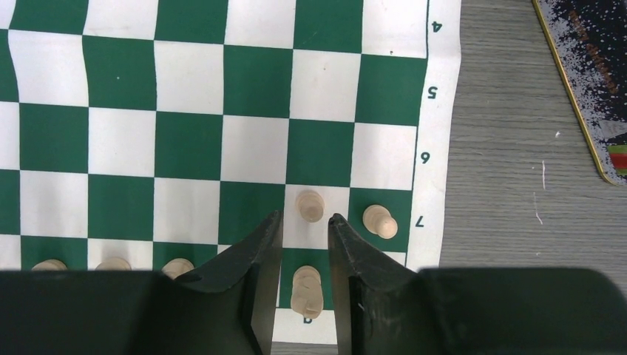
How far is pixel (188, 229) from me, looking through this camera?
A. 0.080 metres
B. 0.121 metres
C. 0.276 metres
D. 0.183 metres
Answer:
D
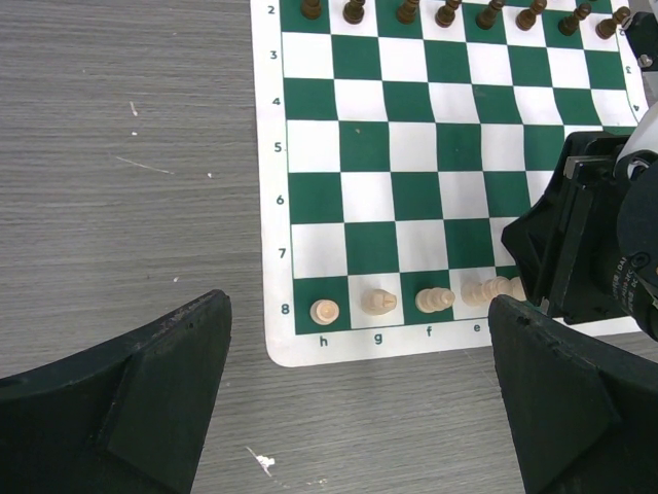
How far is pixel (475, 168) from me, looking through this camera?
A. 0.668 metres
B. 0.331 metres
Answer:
B
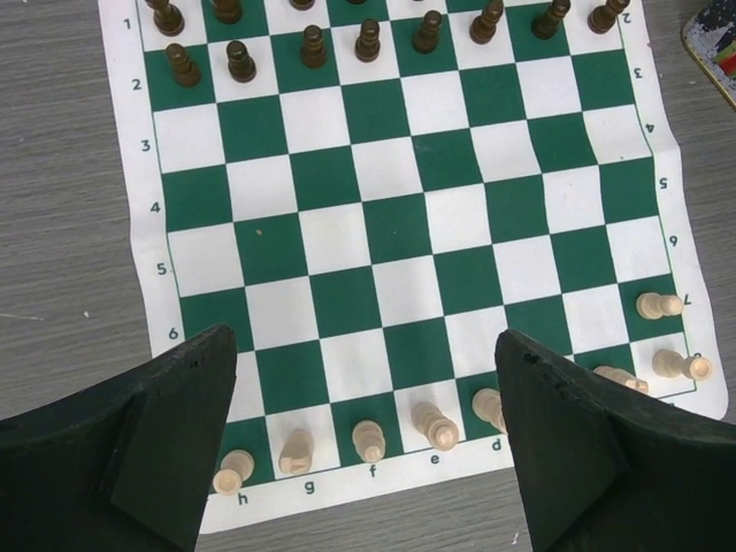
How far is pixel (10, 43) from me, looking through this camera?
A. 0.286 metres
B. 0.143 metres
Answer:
A
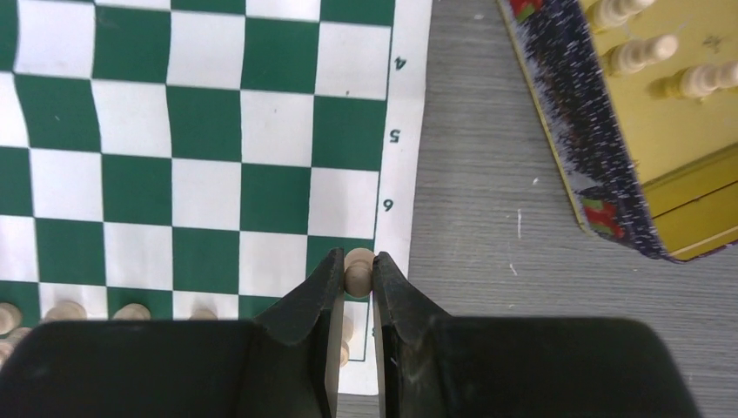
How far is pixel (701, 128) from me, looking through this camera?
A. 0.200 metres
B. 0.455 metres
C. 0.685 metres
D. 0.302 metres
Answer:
A
